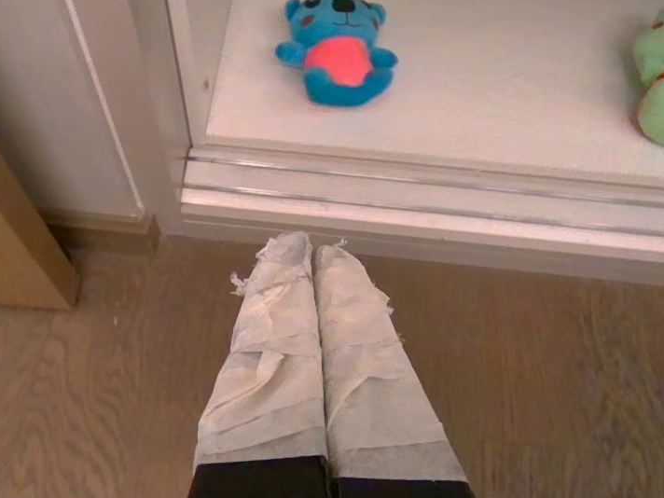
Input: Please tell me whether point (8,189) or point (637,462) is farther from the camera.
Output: Point (637,462)
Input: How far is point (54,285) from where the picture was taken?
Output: 66.4 centimetres
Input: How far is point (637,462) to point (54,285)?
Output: 70.7 centimetres
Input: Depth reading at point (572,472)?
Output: 72.4 centimetres
